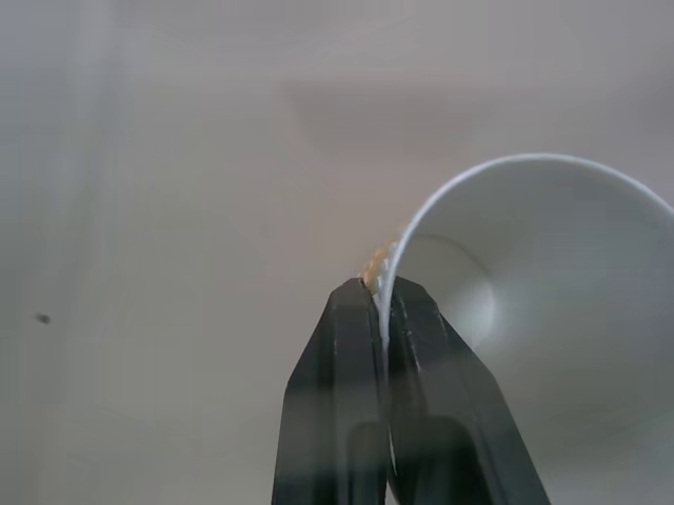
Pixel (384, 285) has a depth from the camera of eight centimetres.
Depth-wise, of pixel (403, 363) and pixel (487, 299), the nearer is pixel (403, 363).
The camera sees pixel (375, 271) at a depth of nine centimetres.
